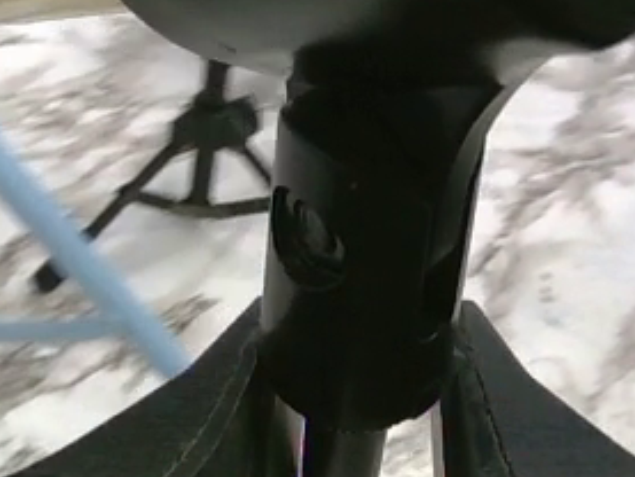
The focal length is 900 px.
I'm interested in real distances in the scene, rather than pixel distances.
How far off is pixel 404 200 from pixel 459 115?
0.011 metres

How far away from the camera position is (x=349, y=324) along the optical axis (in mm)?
101

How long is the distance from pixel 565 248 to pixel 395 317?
0.508m

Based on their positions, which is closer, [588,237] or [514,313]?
[514,313]

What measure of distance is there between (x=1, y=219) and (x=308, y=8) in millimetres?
479

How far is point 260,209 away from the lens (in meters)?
0.511

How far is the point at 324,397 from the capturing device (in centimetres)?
10.8

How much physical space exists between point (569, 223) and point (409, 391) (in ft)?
1.705

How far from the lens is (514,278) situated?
55.7 cm

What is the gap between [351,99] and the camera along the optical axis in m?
0.086

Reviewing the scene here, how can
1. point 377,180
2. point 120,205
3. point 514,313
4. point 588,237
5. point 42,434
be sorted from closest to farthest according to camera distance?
point 377,180
point 42,434
point 120,205
point 514,313
point 588,237

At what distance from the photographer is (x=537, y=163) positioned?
0.635 metres

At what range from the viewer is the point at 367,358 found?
103 millimetres

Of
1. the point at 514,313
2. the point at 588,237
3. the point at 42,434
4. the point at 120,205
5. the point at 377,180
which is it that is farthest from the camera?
the point at 588,237

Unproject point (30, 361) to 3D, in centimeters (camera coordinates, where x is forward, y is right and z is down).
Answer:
(46.1, -14.0, 6.0)

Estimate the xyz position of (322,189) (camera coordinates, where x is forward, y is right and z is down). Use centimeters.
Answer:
(9.1, 0.1, -0.5)

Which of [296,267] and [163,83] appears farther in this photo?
[163,83]

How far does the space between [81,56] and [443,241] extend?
1.874ft

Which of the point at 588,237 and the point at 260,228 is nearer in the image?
the point at 260,228

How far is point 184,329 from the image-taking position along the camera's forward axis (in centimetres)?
49.0

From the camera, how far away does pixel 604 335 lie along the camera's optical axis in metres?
0.538

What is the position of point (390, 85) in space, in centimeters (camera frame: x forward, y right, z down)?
(8.0, 0.7, -1.4)

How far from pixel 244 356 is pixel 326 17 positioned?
0.178 ft
